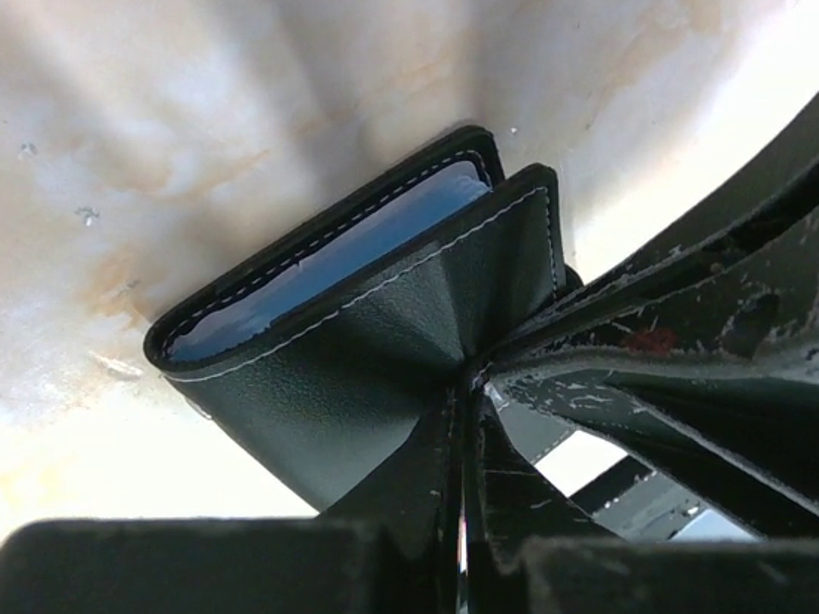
Input: How far away from the fingertips is the floppy black bifold card holder @ x=316, y=370?
Output: About 0.042 m straight-line.
